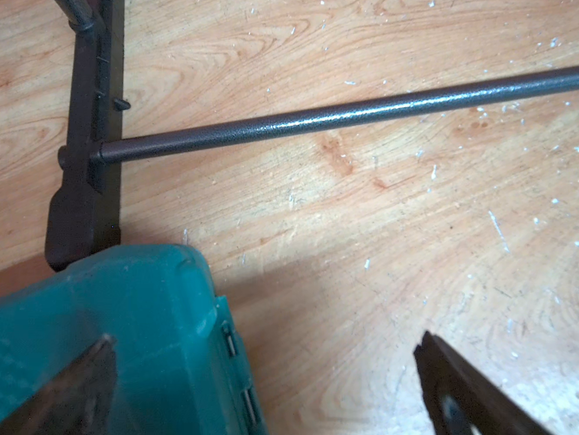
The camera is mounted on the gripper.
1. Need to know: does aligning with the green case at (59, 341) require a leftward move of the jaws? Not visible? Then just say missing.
Yep.
